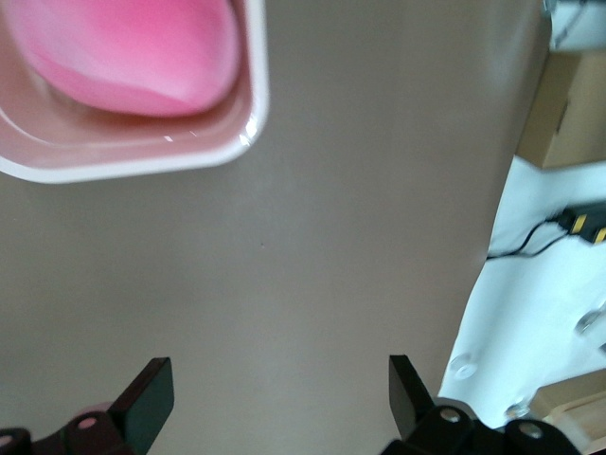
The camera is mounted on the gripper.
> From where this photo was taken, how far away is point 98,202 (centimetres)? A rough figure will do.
46cm
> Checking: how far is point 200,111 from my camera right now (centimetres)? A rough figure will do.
41cm
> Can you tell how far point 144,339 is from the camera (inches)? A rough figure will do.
23in
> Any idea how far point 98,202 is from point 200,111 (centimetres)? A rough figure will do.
18cm
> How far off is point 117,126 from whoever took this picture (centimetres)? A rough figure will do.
41cm
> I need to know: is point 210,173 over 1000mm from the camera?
nope
